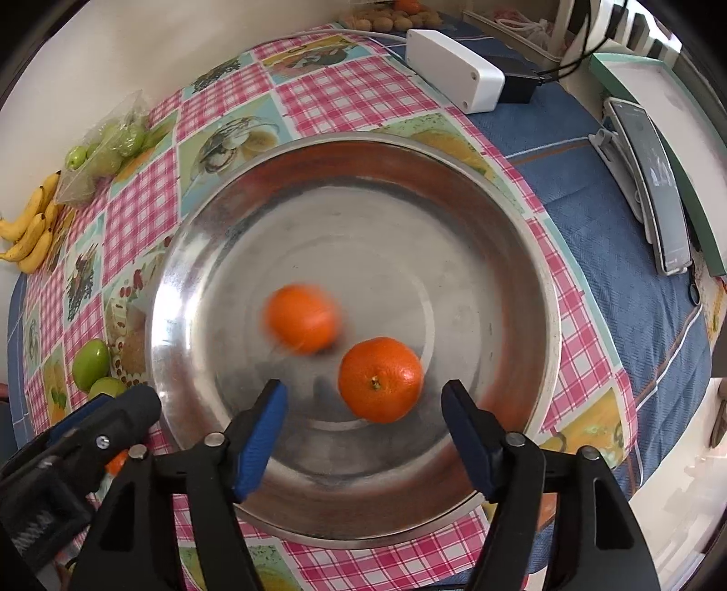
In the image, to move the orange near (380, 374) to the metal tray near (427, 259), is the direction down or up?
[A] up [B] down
[A]
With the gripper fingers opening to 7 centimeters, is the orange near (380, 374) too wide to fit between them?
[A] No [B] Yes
[A]
